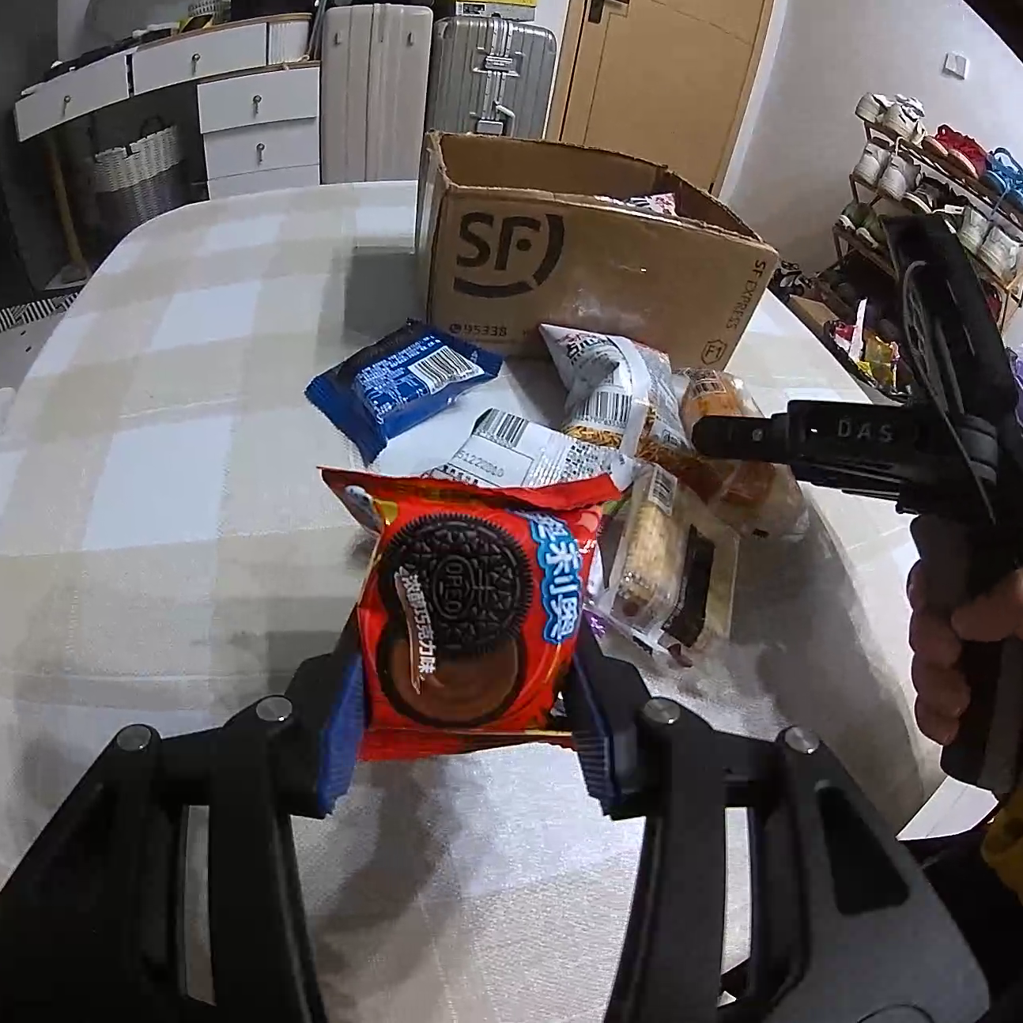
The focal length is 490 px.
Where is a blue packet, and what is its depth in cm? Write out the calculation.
Location: (409, 375)
Endpoints: (335, 425), (461, 339)
Span in pixels = √((461 − 335)² + (425 − 339)²) = 153 px
True span ≈ 8.0 cm
Depth = focal length × true span ÷ span in pixels = 490 × 8.0 ÷ 153 = 25.6 cm
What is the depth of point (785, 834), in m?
0.05
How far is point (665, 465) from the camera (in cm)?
22.2
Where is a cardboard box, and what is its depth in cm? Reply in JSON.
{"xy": [519, 247], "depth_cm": 22.7}
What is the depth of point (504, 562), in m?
0.10
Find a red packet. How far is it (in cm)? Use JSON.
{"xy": [471, 603], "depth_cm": 10.2}
